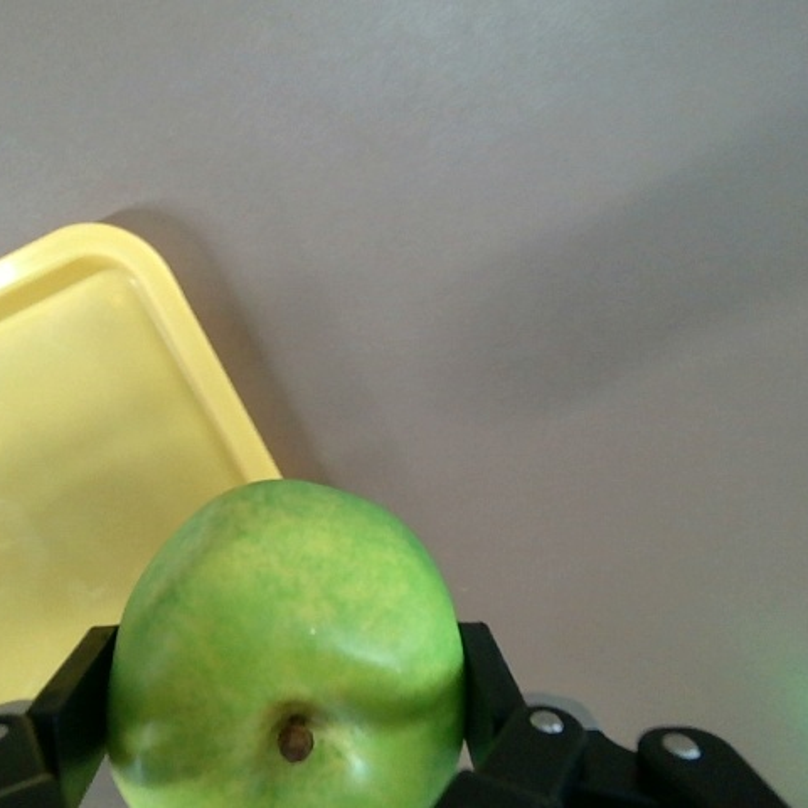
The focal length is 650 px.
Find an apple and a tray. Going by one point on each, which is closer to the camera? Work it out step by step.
Apple: at (288, 664), depth ≈ 12.2 cm
Tray: at (0, 446), depth ≈ 33.9 cm
Depths: 12.2 < 33.9
Closer: apple
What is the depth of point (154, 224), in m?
0.310
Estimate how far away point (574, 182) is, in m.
0.314
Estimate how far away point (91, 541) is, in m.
0.362
